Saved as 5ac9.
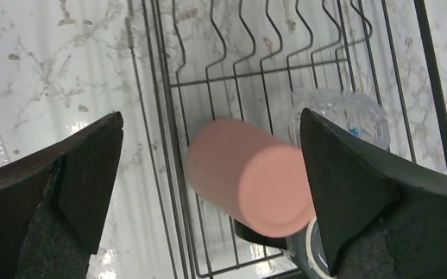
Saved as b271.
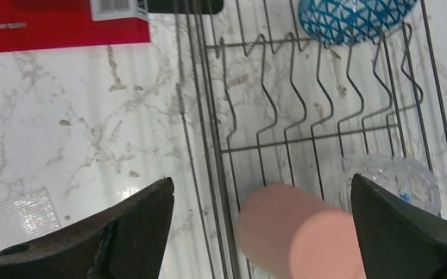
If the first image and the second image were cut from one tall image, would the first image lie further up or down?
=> down
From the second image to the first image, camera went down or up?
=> down
